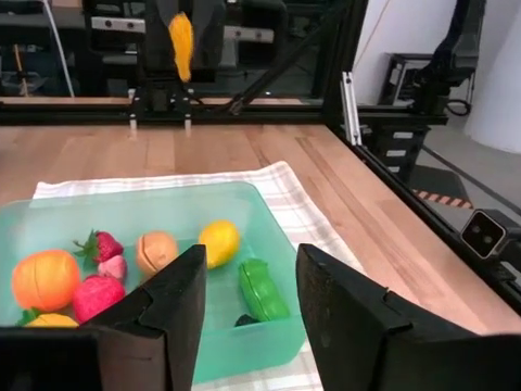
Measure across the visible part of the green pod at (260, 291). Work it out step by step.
Physical span ~ 3.2 cm
Endpoints: (244, 299), (275, 284)
Apparent span = sqrt((275 - 244)**2 + (299 - 284)**2) = 34 px
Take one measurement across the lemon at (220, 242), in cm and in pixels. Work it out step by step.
Physical span ~ 4.5 cm
Endpoints: (213, 221), (227, 262)
Apparent span = sqrt((227 - 213)**2 + (262 - 221)**2) = 43 px
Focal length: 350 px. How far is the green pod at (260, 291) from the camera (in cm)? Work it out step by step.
Depth = focal length * physical span / apparent span = 350 * 3.2 / 34 = 32.9 cm
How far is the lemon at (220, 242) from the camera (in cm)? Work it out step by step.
Depth = focal length * physical span / apparent span = 350 * 4.5 / 43 = 36.6 cm
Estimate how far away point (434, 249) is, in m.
0.425
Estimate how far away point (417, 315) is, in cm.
6.3
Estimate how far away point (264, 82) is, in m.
0.692
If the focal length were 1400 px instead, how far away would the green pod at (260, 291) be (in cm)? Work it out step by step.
Depth = focal length * physical span / apparent span = 1400 * 3.2 / 34 = 131.8 cm
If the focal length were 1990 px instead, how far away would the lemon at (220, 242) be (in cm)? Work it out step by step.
Depth = focal length * physical span / apparent span = 1990 * 4.5 / 43 = 208.3 cm
